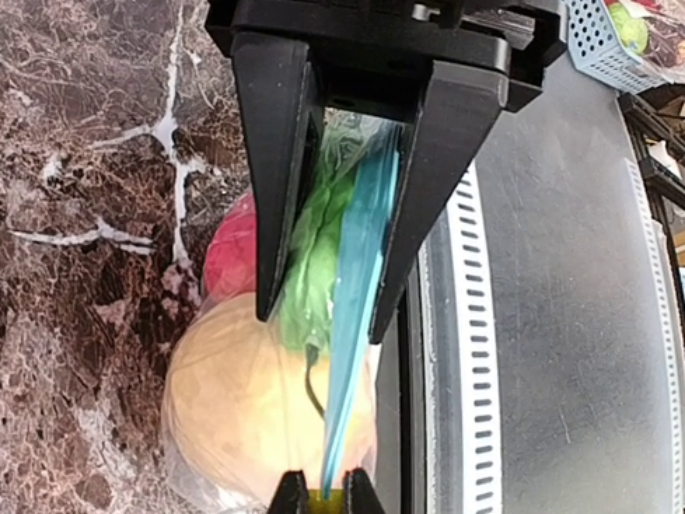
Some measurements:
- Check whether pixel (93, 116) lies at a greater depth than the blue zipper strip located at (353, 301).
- yes
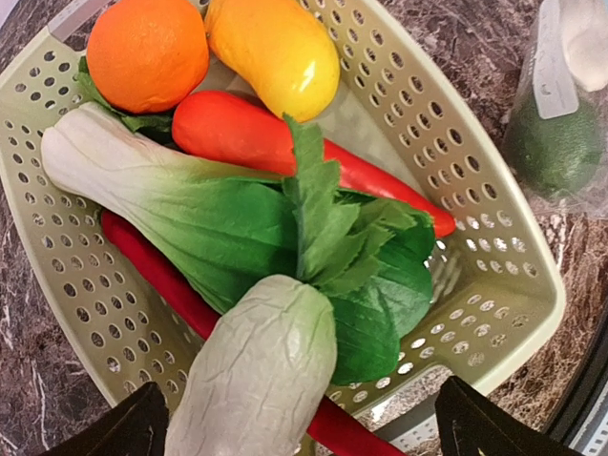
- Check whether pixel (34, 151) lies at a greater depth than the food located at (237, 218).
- yes
